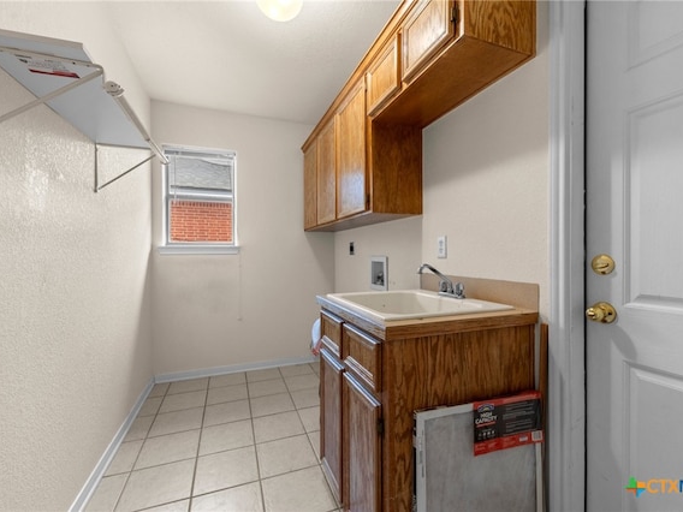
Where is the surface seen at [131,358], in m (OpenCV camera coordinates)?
(-1.54, 0.75, 2.23)

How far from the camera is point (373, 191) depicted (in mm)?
1753

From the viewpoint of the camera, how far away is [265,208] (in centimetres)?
320

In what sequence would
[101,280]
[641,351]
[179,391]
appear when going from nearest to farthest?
1. [641,351]
2. [101,280]
3. [179,391]

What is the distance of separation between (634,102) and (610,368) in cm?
86

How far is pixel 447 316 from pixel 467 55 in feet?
3.24

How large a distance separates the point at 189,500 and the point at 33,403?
833 millimetres

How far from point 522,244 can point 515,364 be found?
1.54 feet

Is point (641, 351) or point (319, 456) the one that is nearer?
point (641, 351)

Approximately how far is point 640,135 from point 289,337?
306cm

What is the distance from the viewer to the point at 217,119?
3.01 m

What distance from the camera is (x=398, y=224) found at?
213cm

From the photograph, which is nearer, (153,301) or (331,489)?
(331,489)

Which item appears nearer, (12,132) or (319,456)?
(12,132)

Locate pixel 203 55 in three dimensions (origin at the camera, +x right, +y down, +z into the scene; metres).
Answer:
(-0.99, -1.44, 2.19)

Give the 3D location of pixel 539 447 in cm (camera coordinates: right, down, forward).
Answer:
(72, 69, 110)

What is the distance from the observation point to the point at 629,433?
97 cm

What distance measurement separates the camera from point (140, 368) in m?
2.45

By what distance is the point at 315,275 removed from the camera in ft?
11.1

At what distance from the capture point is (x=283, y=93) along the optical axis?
2684 mm

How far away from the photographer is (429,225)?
5.90 feet

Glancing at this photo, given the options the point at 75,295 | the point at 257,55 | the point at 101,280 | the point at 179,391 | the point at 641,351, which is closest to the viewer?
the point at 641,351

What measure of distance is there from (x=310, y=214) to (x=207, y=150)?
47.6 inches
